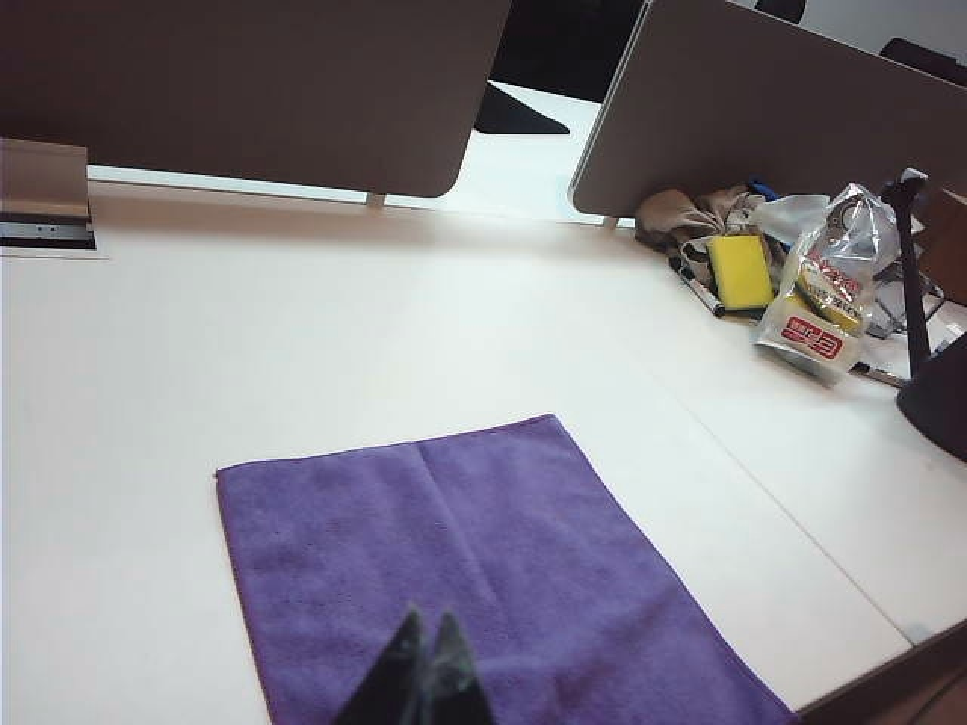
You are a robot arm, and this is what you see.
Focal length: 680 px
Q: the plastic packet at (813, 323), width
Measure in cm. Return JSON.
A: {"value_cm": 12.2}
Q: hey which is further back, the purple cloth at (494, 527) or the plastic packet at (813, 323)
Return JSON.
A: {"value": "plastic packet"}
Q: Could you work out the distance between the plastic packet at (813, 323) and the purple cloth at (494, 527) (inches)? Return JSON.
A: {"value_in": 22.0}
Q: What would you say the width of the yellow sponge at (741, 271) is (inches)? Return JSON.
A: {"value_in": 2.8}
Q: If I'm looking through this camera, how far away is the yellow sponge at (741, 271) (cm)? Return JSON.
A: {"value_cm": 95.0}
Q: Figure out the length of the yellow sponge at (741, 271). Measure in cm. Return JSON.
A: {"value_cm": 10.5}
